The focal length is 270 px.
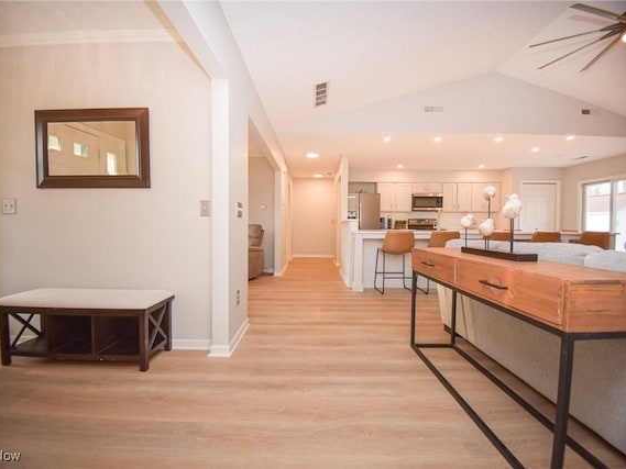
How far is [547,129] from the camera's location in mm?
4096

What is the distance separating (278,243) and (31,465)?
4.27 meters

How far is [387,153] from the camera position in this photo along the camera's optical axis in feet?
17.1

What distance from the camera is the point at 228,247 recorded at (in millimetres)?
2013

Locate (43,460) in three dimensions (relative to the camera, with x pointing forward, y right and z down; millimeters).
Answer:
(1120, -1145, 962)

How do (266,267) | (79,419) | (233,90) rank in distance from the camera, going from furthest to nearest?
1. (266,267)
2. (233,90)
3. (79,419)

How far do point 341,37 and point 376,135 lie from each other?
1.99m

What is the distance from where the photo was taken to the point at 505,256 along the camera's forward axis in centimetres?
137

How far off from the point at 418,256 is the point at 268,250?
13.3 feet

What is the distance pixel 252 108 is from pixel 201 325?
2.14m

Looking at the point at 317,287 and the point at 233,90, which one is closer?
the point at 233,90

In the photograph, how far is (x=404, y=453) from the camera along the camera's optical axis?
1167 mm

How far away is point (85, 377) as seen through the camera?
1.73 m

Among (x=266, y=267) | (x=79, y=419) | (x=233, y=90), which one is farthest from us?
(x=266, y=267)

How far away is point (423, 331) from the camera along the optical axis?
253 centimetres

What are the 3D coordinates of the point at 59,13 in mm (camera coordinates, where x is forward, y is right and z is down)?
(1914, -1837, -1604)

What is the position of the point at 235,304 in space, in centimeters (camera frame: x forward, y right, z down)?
(223, -65, 59)

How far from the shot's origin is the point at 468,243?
7.27 feet

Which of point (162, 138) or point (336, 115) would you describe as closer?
point (162, 138)

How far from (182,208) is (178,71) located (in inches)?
42.3

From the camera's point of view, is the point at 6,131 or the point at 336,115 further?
the point at 336,115

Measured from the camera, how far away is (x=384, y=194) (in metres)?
6.72

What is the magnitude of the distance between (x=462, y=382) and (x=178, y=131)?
107 inches
